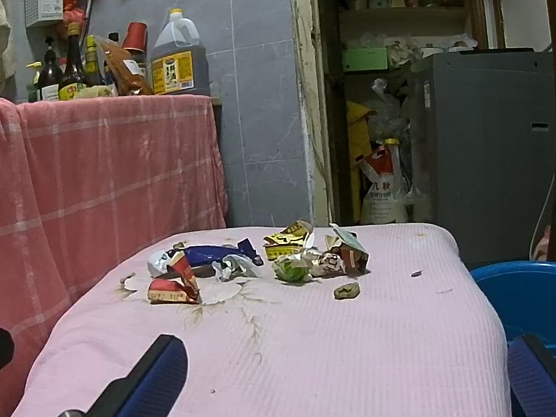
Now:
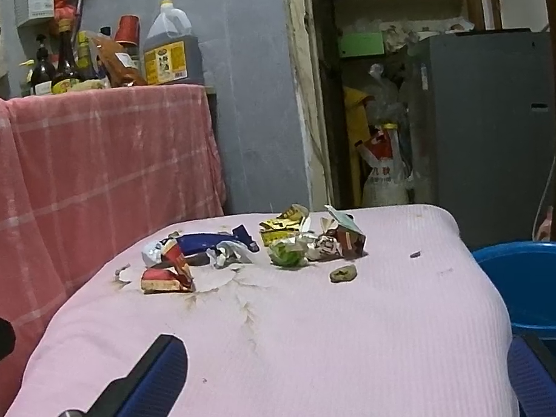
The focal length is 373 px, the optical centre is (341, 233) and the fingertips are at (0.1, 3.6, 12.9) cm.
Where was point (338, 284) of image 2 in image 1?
[341, 300]
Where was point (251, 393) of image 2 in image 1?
[254, 402]
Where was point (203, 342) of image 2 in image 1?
[208, 351]
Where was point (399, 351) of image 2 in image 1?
[400, 365]
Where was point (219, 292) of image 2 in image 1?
[225, 305]
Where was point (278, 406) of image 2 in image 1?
[280, 415]
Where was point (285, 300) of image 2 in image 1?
[290, 314]
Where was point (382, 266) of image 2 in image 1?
[384, 283]
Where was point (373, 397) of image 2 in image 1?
[374, 408]
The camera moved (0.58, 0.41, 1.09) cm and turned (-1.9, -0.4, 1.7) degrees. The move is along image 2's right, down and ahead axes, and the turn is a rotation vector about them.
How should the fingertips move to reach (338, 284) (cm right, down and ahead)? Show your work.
In image 1: (341, 300)
Lens distortion: small
Without the rotation = (341, 300) rotated by (1.9, 0.4, -1.7) degrees = (345, 287)
Parallax in x = 345 − 338 = 7 px, too small to triangulate
Depth by eye ≈ 32.3 cm
Right of the camera = (x − centre x) × depth / focal length = (338 − 341) × 32.3 / 373 = -0.3 cm
Down from the camera = (y − centre y) × depth / focal length = (284 − 233) × 32.3 / 373 = 4.4 cm
Offset = (right, down, depth) − fingertips = (-0.3, 4.4, 32.3) − (0.1, 3.6, 12.9) = (-0.4, 0.8, 19.4) cm
Between the fingers? no
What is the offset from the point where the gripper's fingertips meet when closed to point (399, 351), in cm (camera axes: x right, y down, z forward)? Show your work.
In image 1: (400, 365)
Lens distortion: small
Without the rotation = (400, 365) rotated by (1.9, 0.4, -1.7) degrees = (406, 350)
Parallax in x = 406 − 399 = 7 px, too small to triangulate
Depth by eye ≈ 23.9 cm
Right of the camera ≈ 3.9 cm
Down from the camera ≈ 7.9 cm
Offset = (right, down, depth) − fingertips = (3.9, 7.9, 23.9) − (0.1, 3.6, 12.9) = (3.8, 4.3, 11.0) cm
Between the fingers? no
